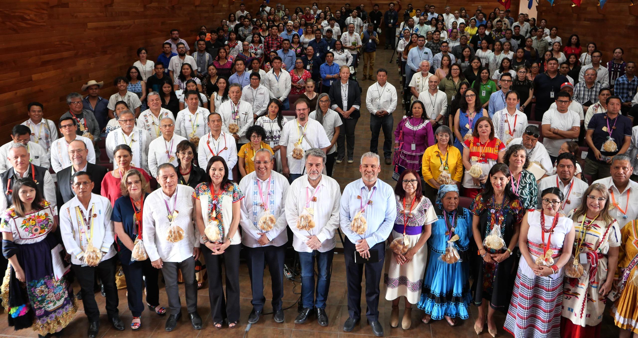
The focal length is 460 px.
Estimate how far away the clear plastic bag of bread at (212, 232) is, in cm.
373.8
